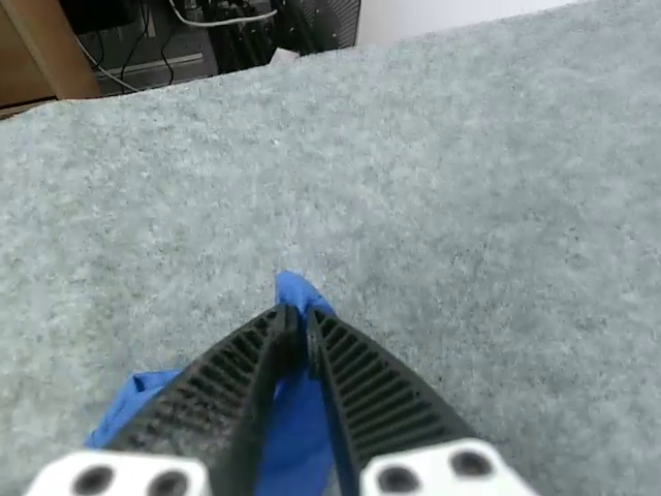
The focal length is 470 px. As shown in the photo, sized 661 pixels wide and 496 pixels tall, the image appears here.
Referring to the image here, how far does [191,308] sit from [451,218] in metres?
0.118

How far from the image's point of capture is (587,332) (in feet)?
0.589

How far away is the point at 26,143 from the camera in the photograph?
243 mm

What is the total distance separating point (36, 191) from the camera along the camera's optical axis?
22.9cm

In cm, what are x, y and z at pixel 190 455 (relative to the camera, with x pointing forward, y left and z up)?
(8.1, 2.3, -3.7)

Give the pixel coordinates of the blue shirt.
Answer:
(295, 293)

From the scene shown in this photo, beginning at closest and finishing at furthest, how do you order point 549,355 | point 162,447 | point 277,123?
point 162,447, point 549,355, point 277,123

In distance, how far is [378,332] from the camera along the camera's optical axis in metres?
0.185

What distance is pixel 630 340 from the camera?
177 mm

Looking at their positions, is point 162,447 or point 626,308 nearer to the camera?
point 162,447

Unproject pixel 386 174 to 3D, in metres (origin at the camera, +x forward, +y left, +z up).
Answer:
(0.219, -0.029, 0.031)

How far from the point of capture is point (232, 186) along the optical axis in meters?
0.222

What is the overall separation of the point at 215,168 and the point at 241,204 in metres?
0.025

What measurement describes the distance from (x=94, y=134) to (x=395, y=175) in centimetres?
15.5

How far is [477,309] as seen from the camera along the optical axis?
187 mm

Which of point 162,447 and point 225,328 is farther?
point 225,328

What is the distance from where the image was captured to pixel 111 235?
216 mm

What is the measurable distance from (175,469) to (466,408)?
125 mm
